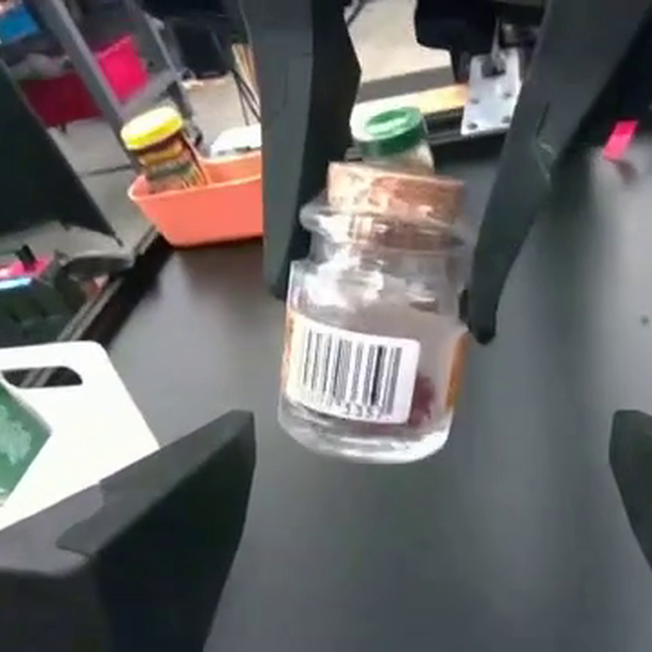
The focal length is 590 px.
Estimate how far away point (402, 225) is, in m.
0.113
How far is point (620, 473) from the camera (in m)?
0.103
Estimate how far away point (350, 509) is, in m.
0.289
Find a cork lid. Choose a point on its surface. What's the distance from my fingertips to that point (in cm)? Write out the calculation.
Where the fingertips would meet: at (436, 434), depth: about 11.0 cm
Cork lid: at (393, 194), depth: about 11.3 cm
Ahead = object depth - fingertip depth = 11.3 - 11.0 = 0.3 cm
Right of the fingertips: about -0.8 cm
Down from the fingertips: about -4.5 cm
Distance = sqrt(ahead^2 + right^2 + down^2) = sqrt(0.3^2 + (-0.8)^2 + (-4.5)^2) = 4.6 cm
